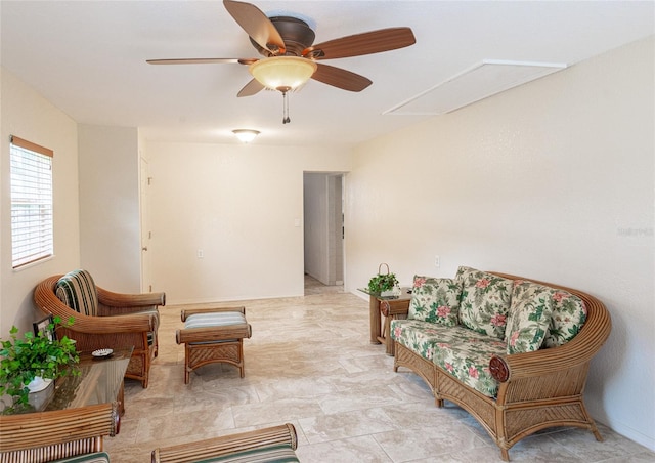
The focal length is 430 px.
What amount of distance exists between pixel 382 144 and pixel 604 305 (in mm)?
3772

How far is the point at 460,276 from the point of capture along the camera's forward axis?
3764 mm

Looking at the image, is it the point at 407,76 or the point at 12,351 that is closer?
the point at 12,351

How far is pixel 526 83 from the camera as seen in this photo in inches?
133

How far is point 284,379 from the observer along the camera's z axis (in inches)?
142

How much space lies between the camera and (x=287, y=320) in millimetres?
5555

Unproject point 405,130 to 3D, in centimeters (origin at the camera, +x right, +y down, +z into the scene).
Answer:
(97, -125, 534)

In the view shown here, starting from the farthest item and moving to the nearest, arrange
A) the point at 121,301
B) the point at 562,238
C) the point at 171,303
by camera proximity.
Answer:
the point at 171,303, the point at 121,301, the point at 562,238

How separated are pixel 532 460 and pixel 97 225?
4.82 m

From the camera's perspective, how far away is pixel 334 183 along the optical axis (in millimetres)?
8070

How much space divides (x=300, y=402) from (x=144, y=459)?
44.0 inches

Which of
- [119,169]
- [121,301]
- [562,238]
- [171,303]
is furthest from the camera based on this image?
[171,303]

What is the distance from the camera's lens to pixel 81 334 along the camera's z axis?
3.25 m

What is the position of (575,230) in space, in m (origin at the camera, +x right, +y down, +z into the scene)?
(1.73, 0.00, 3.01)

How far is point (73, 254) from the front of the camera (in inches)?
186

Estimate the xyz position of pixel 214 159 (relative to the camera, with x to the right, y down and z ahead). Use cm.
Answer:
(-170, -108, 648)

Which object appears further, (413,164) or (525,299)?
(413,164)

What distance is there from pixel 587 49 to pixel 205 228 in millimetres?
5275

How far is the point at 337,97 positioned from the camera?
385 centimetres

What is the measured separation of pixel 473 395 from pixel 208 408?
5.98 ft

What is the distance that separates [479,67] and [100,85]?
9.40 feet

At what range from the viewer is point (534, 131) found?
3332 mm

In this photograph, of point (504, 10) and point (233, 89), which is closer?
point (504, 10)
